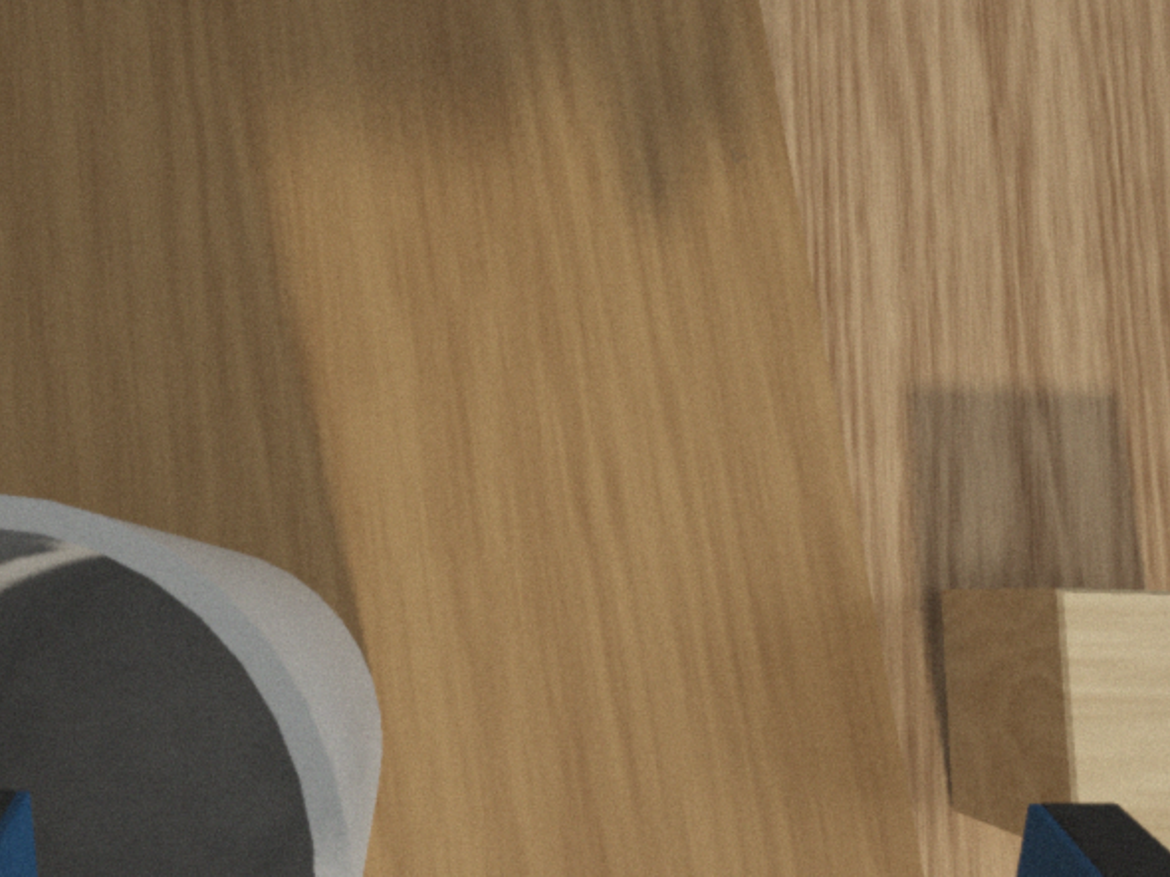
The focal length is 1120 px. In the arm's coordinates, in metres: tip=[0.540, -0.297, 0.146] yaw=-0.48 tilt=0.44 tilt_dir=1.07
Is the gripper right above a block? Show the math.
Block: at (1111, 709)
Going straight down, the gripper lands at: (471, 728)
Error right in the image ≈ 0.090 m
Error up in the image ≈ 0.009 m
Image right, in the arm's axes = (cos(yaw), sin(yaw)) = (cos(-0.48), sin(-0.48)) = (0.887, -0.462)
Image up, in the arm's axes = (-sin(yaw), cos(yaw)) = (0.462, 0.887)
Move = error right · image right + error up · image up = 0.090 · (0.887, -0.462) + 0.009 · (0.462, 0.887) = (0.084, -0.034) m
Goal = tip + move = (0.540, -0.297) + (0.084, -0.034) = (0.624, -0.331) m
Length of the move = √(0.084² + (-0.034)²) = 0.091 m
Lined up (within 0.02 m)? 0.091 ≥ 0.02, so no
